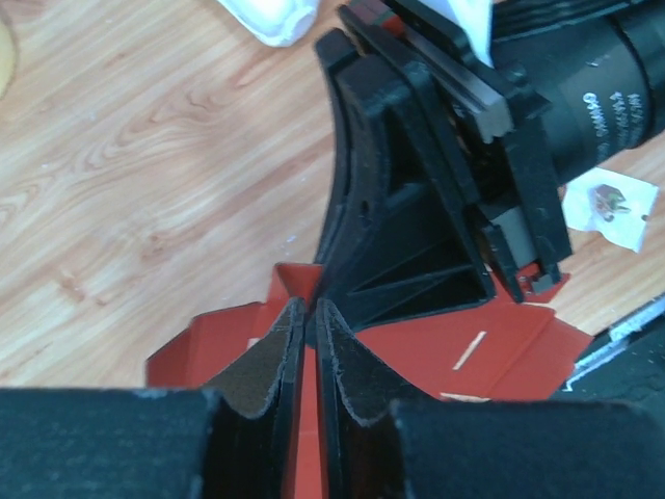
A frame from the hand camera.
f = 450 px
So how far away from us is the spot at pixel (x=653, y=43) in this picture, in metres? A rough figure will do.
0.12
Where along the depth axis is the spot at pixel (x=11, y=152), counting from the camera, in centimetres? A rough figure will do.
41
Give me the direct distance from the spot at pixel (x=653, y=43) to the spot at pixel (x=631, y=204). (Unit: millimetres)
322
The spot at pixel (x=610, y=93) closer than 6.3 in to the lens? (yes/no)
Yes.
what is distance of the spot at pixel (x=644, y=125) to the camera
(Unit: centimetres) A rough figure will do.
13
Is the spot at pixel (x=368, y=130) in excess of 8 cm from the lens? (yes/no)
Yes.
